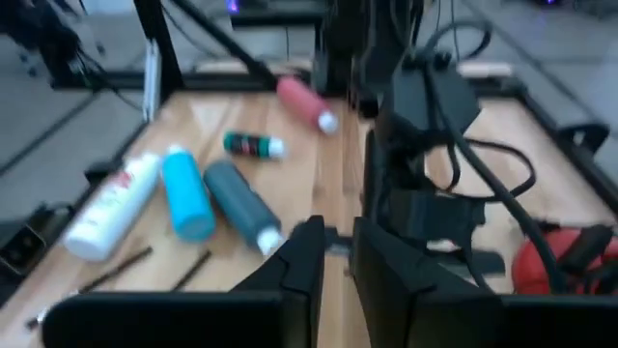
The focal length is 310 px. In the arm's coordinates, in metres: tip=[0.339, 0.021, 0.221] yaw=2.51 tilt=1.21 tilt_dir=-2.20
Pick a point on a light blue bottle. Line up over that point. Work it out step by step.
Light blue bottle: pixel (191, 214)
Where the gripper would land: below the picture
Offset right in the picture ~ -0.151 m
Offset up in the picture ~ 0.177 m
Picture right, in the arm's axes = (cos(yaw), sin(yaw)) = (cos(2.51), sin(2.51)) = (-0.807, 0.590)
Picture up, in the arm's axes = (-sin(yaw), cos(yaw)) = (-0.590, -0.807)
Move = offset right * picture right + offset up * picture up = -0.151 * (-0.807, 0.590) + 0.177 * (-0.590, -0.807) = (0.017, -0.232) m
Target = tip + move = (0.339, 0.021) + (0.017, -0.232) = (0.356, -0.211) m
Distance to move = sqrt(0.017**2 + (-0.232)**2) = 0.233 m
Lined up already (within 0.02 m)? 0.233 >= 0.02, so no
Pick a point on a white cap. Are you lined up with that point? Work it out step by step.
White cap: pixel (268, 236)
Where the gripper would land: below the picture
Offset right in the picture ~ -0.058 m
Offset up in the picture ~ 0.152 m
Picture right, in the arm's axes = (cos(yaw), sin(yaw)) = (cos(2.51), sin(2.51)) = (-0.807, 0.590)
Picture up, in the arm's axes = (-sin(yaw), cos(yaw)) = (-0.590, -0.807)
Move = offset right * picture right + offset up * picture up = -0.058 * (-0.807, 0.590) + 0.152 * (-0.590, -0.807) = (-0.043, -0.157) m
Target = tip + move = (0.339, 0.021) + (-0.043, -0.157) = (0.296, -0.136) m
Distance to move = sqrt((-0.043)**2 + (-0.157)**2) = 0.163 m
Lined up (within 0.02 m)? 0.163 >= 0.02, so no
